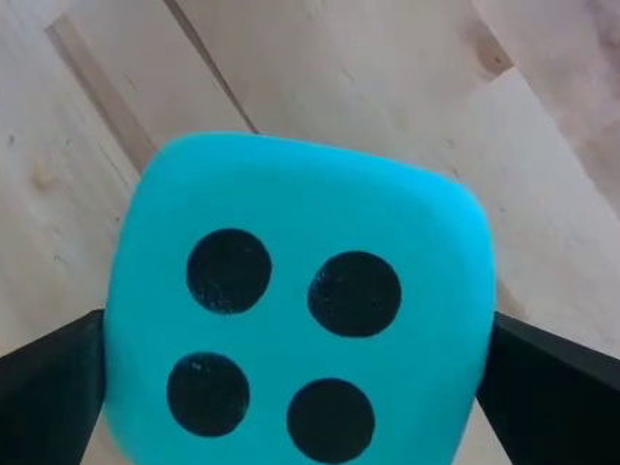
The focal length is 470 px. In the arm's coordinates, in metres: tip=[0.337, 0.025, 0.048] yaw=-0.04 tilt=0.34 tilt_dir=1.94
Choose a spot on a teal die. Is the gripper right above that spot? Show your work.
Teal die: pixel (303, 296)
Going straight down, the gripper lands at: (300, 334)
Error right in the picture ≈ 0.001 m
Error up in the picture ≈ 0.012 m
Picture right, in the arm's axes = (cos(yaw), sin(yaw)) = (cos(-0.04), sin(-0.04)) = (0.999, -0.040)
Picture up, in the arm's axes = (-sin(yaw), cos(yaw)) = (0.040, 0.999)
Move = error right × picture right + error up × picture up = 0.001 × (0.999, -0.040) + 0.012 × (0.040, 0.999) = (0.001, 0.012) m
Target = tip + move = (0.337, 0.025) + (0.001, 0.012) = (0.338, 0.037) m
Length of the move = √(0.001² + 0.012²) = 0.012 m
Lined up (within 0.02 m)? 0.012 < 0.02, so yes
